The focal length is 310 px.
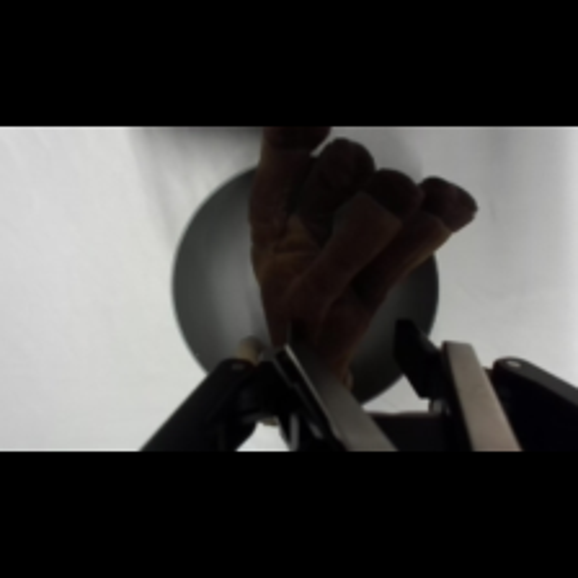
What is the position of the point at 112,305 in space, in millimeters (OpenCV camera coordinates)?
(-160, 12, 280)

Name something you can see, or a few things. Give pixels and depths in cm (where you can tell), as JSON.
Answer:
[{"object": "grey bowl", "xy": [212, 290], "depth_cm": 23.4}, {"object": "deer", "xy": [339, 246]}]

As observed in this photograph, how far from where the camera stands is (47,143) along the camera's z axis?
0.831ft

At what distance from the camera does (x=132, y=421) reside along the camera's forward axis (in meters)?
0.31

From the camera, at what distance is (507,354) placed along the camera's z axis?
257 millimetres

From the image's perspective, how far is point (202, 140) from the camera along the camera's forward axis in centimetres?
24.1

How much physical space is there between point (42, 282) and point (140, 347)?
0.10m

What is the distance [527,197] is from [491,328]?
0.339 feet

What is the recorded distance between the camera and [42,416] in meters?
0.32

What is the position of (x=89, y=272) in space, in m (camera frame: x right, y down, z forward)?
(-0.177, -0.018, 0.275)

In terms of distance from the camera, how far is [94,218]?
26.4 cm

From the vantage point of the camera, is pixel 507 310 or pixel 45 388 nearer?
pixel 507 310

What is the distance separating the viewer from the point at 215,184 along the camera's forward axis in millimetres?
248

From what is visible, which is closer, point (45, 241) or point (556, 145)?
point (556, 145)

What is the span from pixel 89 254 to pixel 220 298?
0.13m

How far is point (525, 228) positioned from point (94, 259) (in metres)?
0.35

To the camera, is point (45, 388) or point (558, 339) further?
point (45, 388)

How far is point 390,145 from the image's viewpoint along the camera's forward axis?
0.23 m
